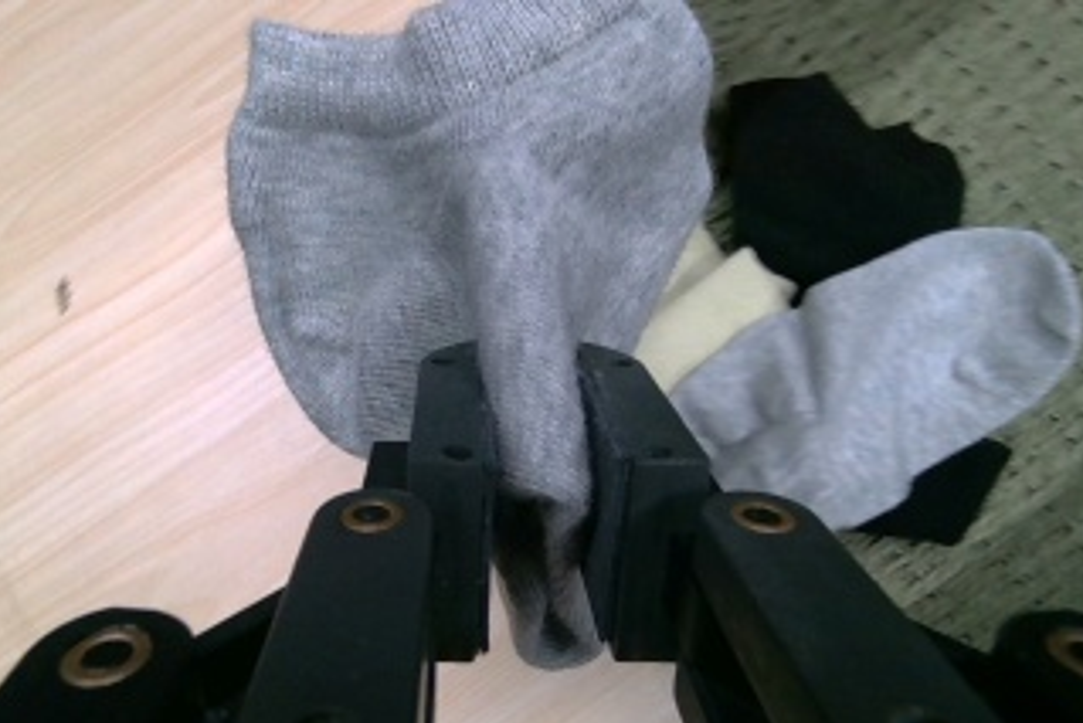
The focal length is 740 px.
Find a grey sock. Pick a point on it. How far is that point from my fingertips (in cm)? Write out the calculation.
Where the fingertips would meet: pixel (541, 421), depth ≈ 11.2 cm
Grey sock: pixel (874, 381), depth ≈ 23.9 cm
Ahead = object depth - fingertip depth = 23.9 - 11.2 = 12.7 cm
Right of the fingertips ≈ 12.0 cm
Down from the fingertips ≈ -1.0 cm
Total distance = sqrt(ahead^2 + right^2 + down^2) = sqrt(12.7^2 + 12.0^2 + (-1.0)^2) = 17.5 cm
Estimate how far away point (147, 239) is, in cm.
31.3
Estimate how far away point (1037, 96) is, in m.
0.30
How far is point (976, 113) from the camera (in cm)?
29.9
